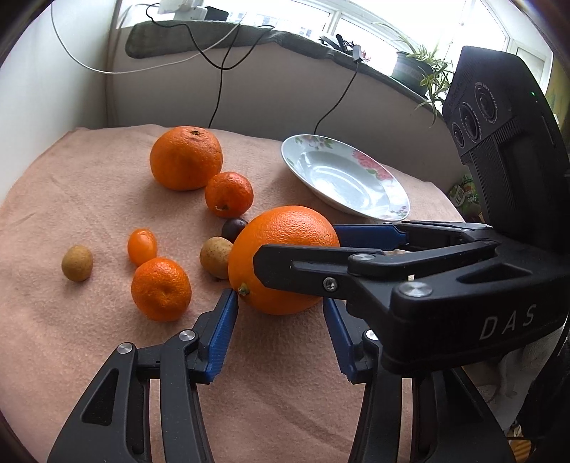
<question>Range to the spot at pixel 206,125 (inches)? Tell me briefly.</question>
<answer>Roughly 15.8in.</answer>
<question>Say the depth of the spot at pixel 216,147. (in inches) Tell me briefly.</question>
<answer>7.4in or so.</answer>
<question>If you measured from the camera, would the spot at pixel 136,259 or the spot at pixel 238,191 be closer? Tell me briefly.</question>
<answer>The spot at pixel 136,259, I think.</answer>
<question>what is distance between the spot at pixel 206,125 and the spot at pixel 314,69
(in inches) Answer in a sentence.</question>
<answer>That's roughly 10.0in.</answer>
